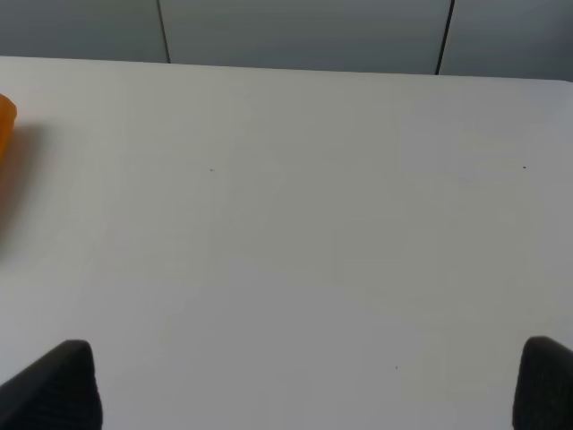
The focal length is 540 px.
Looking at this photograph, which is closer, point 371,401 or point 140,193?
point 371,401

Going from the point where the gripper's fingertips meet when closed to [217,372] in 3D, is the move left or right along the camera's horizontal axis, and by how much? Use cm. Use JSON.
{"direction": "left", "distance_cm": 5.3}

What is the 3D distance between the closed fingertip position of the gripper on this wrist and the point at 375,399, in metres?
0.270

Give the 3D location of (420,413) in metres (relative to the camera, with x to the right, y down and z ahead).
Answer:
(0.090, 0.129, 0.360)

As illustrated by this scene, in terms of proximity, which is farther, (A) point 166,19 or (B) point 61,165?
(A) point 166,19

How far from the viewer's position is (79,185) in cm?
52.1

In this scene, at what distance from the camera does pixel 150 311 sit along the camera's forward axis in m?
0.420

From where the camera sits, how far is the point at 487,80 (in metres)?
0.652

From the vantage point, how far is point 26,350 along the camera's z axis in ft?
1.301

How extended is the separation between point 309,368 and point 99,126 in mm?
361

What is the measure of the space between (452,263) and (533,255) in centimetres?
6.9

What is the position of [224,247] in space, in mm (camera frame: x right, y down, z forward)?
(-52, 25, 466)

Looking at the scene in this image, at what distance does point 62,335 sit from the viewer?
40.6 centimetres

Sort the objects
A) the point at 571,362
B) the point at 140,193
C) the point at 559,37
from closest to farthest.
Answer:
the point at 571,362
the point at 140,193
the point at 559,37

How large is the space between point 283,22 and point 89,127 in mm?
332

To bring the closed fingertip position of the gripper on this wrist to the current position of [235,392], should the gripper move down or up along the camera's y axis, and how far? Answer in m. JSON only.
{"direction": "down", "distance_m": 0.089}

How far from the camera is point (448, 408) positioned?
36.2cm

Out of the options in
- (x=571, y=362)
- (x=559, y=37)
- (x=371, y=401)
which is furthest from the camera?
(x=559, y=37)

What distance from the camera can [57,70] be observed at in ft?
2.187

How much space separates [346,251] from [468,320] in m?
0.111

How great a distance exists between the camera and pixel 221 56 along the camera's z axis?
0.822 metres

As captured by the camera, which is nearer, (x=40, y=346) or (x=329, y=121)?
(x=40, y=346)

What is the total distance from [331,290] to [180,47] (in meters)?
0.534

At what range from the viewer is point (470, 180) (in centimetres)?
52.7

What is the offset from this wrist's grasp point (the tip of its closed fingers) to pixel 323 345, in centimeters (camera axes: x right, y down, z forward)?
(2.4, 6.2, 27.8)

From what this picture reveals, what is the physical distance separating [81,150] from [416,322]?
1.227 ft

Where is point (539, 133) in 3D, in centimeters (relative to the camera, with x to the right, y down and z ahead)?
(27.1, -9.0, 58.0)
